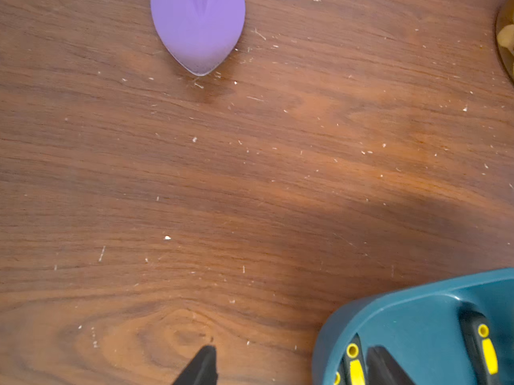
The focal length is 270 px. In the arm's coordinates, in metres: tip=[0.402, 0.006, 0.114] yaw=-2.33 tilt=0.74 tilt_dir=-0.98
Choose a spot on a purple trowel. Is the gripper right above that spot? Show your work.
Purple trowel: pixel (196, 0)
Going straight down, the gripper lands at: (262, 312)
Offset right in the picture ≈ -0.058 m
Offset up in the picture ≈ 0.227 m
Picture right, in the arm's axes = (cos(yaw), sin(yaw)) = (cos(-2.33), sin(-2.33)) = (-0.688, -0.725)
Picture up, in the arm's axes = (-sin(yaw), cos(yaw)) = (0.725, -0.688)
Move = offset right × picture right + offset up × picture up = -0.058 × (-0.688, -0.725) + 0.227 × (0.725, -0.688) = (0.204, -0.114) m
Target = tip + move = (0.402, 0.006) + (0.204, -0.114) = (0.606, -0.108) m
Distance to move = √(0.204² + (-0.114)²) = 0.234 m
Lined up (within 0.02 m)? 0.234 ≥ 0.02, so no
